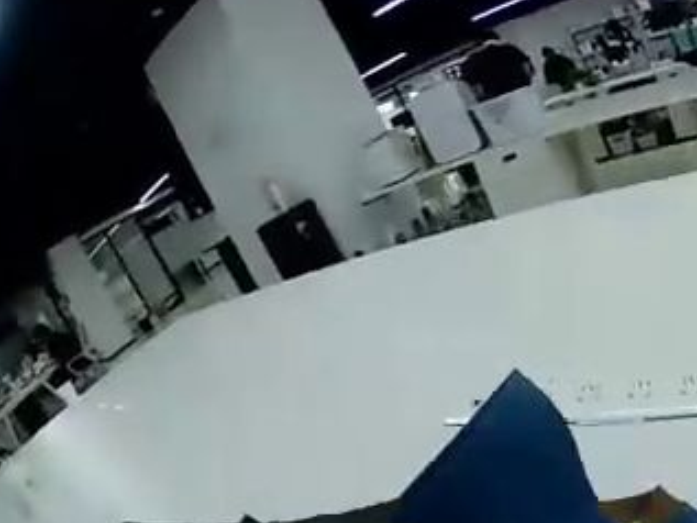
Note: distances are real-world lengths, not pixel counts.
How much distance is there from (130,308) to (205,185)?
3724 millimetres

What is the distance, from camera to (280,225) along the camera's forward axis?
2731 mm

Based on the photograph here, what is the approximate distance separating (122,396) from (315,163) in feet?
6.480

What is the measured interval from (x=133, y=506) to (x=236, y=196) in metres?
2.779

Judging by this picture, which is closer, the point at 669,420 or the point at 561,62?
the point at 669,420

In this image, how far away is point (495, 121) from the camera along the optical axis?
6.953 feet

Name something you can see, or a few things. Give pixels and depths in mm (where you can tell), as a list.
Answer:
- blue sleeve (511, 451)
- strip (638, 403): 283 mm

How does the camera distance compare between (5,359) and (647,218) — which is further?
(5,359)

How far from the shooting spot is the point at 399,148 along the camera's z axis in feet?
8.304

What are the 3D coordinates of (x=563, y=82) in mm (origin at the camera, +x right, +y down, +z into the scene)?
(2439, -2164, 4711)

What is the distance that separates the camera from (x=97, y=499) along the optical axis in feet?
1.820

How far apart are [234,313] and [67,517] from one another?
2.758 feet

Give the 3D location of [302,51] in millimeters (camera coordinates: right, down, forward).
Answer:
(-325, -1437, 2923)

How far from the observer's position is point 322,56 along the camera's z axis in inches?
120.30

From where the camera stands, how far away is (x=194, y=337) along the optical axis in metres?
1.335

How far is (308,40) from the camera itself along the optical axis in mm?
2989

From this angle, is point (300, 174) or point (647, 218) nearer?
point (647, 218)

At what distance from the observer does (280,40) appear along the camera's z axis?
9.179 ft
